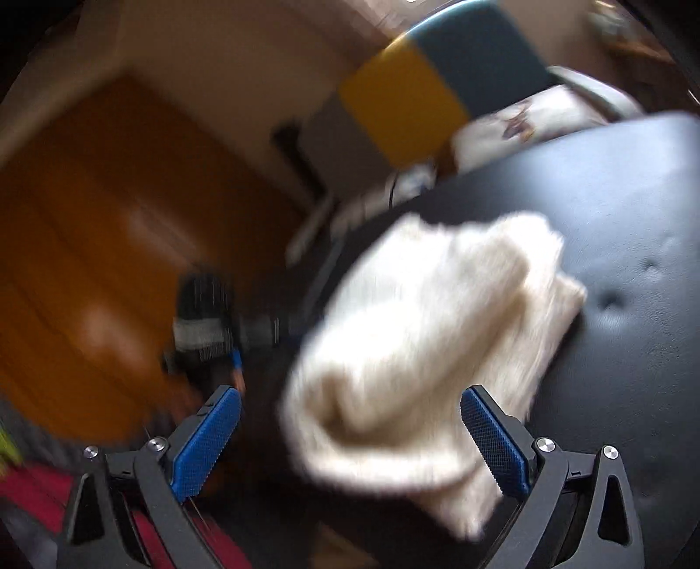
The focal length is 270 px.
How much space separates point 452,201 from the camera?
43.0 centimetres

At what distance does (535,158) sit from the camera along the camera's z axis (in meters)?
0.323

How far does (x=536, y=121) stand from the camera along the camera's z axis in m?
0.483

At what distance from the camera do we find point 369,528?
18.8 centimetres

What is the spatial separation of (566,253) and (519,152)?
0.958 ft

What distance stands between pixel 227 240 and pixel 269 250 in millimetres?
281

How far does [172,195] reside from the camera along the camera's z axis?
120.7cm

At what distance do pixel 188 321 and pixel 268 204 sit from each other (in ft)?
5.187

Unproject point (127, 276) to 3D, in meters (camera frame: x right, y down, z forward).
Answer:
(-1.062, -0.140, 0.970)

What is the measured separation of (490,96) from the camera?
63.3cm

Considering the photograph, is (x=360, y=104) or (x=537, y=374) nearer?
(x=537, y=374)

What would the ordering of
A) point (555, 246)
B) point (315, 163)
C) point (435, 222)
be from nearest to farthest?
1. point (555, 246)
2. point (435, 222)
3. point (315, 163)

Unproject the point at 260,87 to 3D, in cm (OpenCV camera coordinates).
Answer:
(-50.2, -124.7, 110.3)

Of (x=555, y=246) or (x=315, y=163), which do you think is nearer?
(x=555, y=246)

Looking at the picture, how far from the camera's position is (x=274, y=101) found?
3.828 ft

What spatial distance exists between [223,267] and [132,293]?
539 mm

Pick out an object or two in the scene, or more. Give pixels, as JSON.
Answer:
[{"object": "wooden floor", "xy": [101, 245]}]

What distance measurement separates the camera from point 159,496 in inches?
1.63
